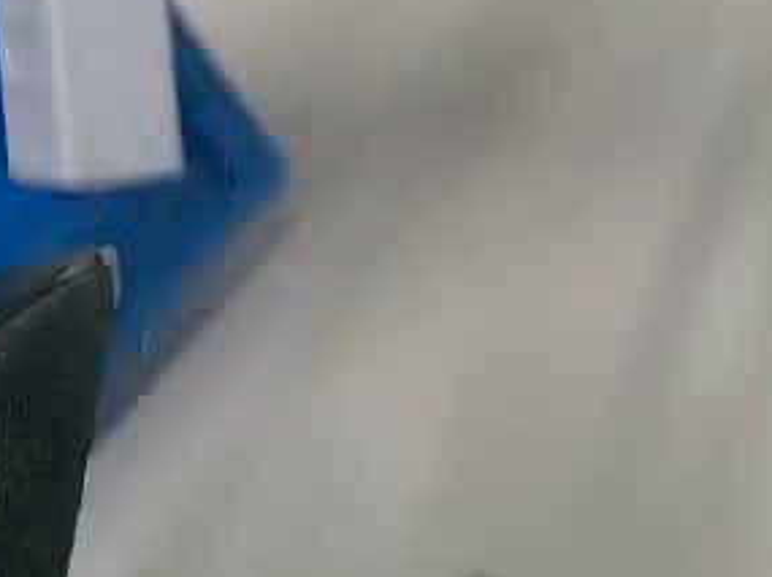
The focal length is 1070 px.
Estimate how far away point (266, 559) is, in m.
0.20
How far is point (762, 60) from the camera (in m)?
0.34
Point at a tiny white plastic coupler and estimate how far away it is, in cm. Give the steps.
Location: (82, 52)
Endpoints: (0, 53), (170, 37)
Span in the image = sqrt((170 - 0)^2 + (53 - 37)^2) = 171 px
Physical span ≈ 2.2 cm
Distance = focal length * physical span / span in the image = 1070 * 2.2 / 171 = 13.8 cm
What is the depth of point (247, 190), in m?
0.24
